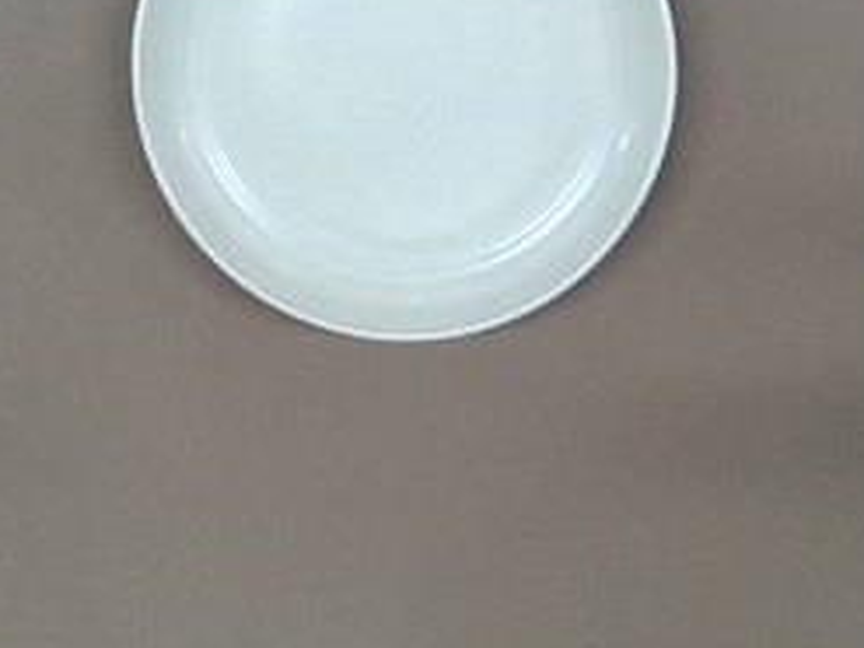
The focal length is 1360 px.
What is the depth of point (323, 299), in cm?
52.2
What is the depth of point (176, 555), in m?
0.564
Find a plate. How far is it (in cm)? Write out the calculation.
Pixel: (407, 33)
Opposite edges: (134, 68), (676, 68)
Size in pixels = 676 - 134 = 542 px
Physical size ≈ 19.7 cm
Distance = focal length · physical size / size in pixels = 1360 · 19.7 / 542 = 49.4 cm
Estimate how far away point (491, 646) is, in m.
0.573
